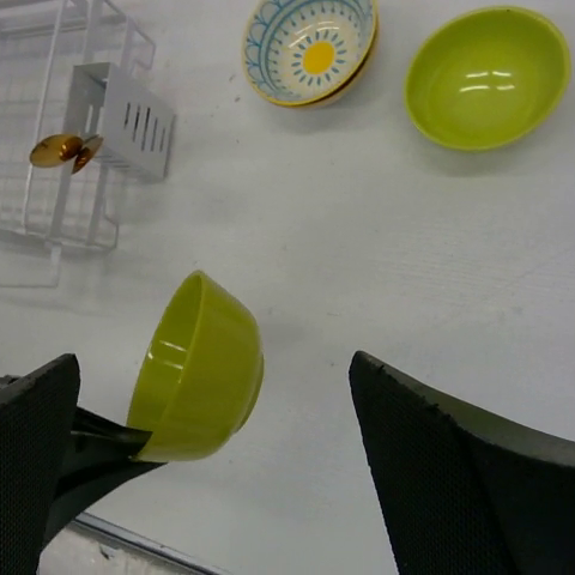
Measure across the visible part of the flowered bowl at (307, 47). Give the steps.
Real size ~ 11.2 cm
Edge pixels: (243, 53), (367, 53)
Size in the image = 367 - 243 = 124 px
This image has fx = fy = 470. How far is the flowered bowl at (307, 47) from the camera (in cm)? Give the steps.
Depth = focal length * real size / size in the image = 470 * 11.2 / 124 = 42.5 cm
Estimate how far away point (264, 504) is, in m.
0.46
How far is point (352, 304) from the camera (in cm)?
44.0
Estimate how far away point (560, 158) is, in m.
0.38
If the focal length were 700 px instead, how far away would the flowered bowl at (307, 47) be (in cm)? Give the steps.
Depth = focal length * real size / size in the image = 700 * 11.2 / 124 = 63.2 cm
